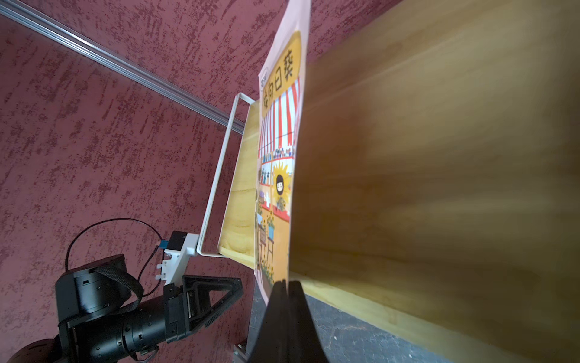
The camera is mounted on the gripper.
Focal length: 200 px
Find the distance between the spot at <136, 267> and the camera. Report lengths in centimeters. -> 55.2 centimeters
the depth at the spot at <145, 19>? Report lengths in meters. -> 0.464 meters
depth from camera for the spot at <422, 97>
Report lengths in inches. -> 4.4 inches
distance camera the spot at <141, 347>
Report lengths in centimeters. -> 26.9 centimeters
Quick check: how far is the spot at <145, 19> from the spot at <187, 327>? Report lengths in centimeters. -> 58.6 centimeters
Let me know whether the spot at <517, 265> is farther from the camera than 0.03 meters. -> Yes
